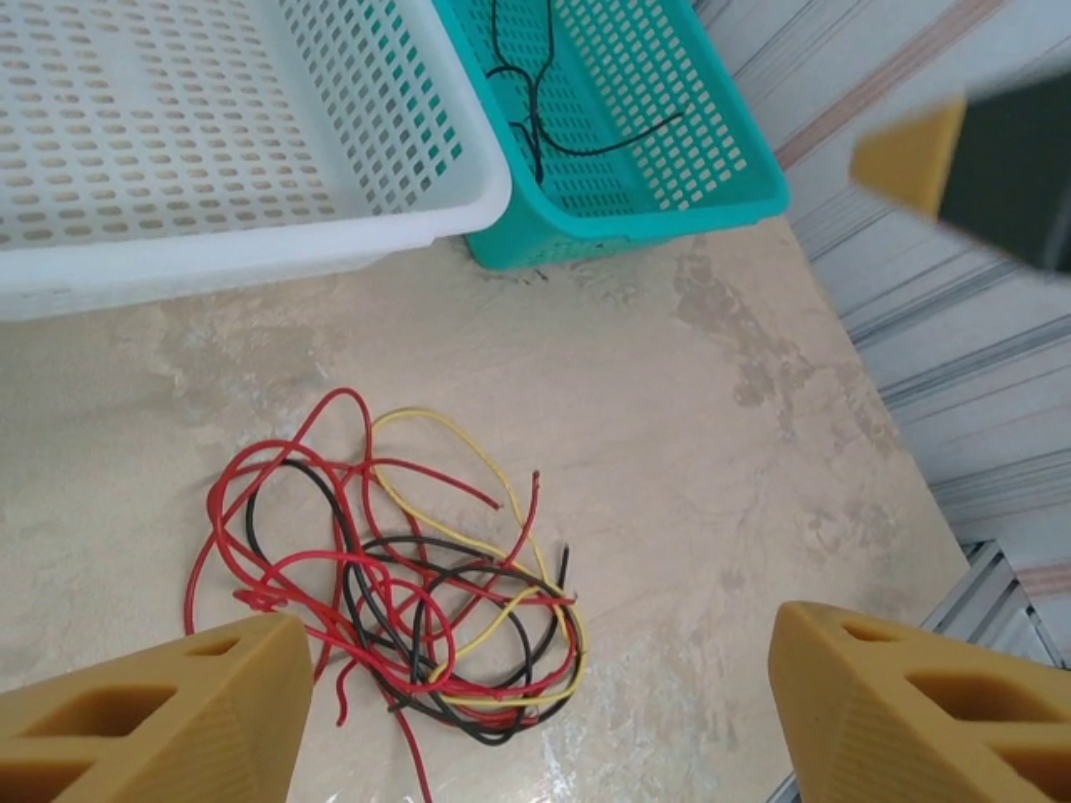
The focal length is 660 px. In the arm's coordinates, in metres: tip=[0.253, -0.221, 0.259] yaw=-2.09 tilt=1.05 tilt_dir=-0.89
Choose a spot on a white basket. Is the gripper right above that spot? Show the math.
White basket: at (198, 146)
Going straight down, the gripper lands at: (233, 701)
Error right in the picture ≈ -0.078 m
Error up in the picture ≈ 0.275 m
Picture right, in the arm's axes = (cos(yaw), sin(yaw)) = (cos(-2.09), sin(-2.09)) = (-0.496, -0.868)
Picture up, in the arm's axes = (-sin(yaw), cos(yaw)) = (0.868, -0.496)
Move = error right × picture right + error up × picture up = -0.078 × (-0.496, -0.868) + 0.275 × (0.868, -0.496) = (0.277, -0.069) m
Target = tip + move = (0.253, -0.221) + (0.277, -0.069) = (0.530, -0.290) m
Distance to move = √(0.277² + (-0.069)²) = 0.285 m
Lined up (within 0.02 m)? 0.285 ≥ 0.02, so no
